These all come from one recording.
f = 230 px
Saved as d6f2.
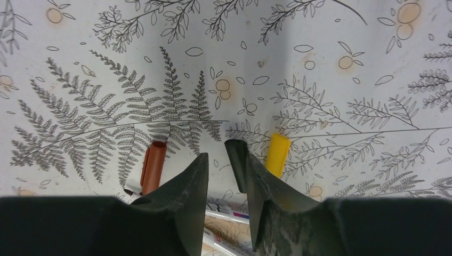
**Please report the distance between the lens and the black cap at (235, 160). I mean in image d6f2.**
I'd say 6.3 inches.

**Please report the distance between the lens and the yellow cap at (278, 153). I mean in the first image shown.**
Depth: 6.2 inches.

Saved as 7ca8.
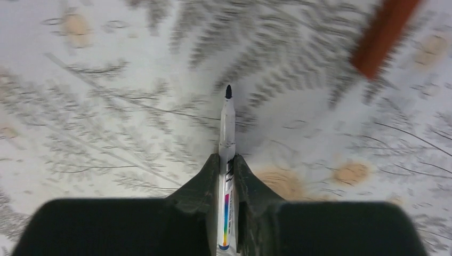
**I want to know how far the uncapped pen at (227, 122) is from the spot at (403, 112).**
That's roughly 3.9 inches.

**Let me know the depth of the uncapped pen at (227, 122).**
Close to 5.3 inches.

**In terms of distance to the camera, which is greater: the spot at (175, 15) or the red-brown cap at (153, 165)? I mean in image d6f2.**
It would be the red-brown cap at (153, 165).

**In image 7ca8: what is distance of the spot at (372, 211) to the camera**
Roughly 1.3 inches.

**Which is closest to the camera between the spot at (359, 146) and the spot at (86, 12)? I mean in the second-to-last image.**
The nearer one is the spot at (86, 12).

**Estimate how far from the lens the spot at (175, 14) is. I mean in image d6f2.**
It's roughly 5.2 inches from the lens.

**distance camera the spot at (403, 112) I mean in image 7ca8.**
It's roughly 5.1 inches from the lens.

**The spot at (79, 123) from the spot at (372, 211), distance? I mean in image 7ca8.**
Estimated: 6.3 inches.

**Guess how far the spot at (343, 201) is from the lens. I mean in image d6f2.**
Estimated at 1.4 inches.

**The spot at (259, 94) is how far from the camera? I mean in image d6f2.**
About 5.9 inches.

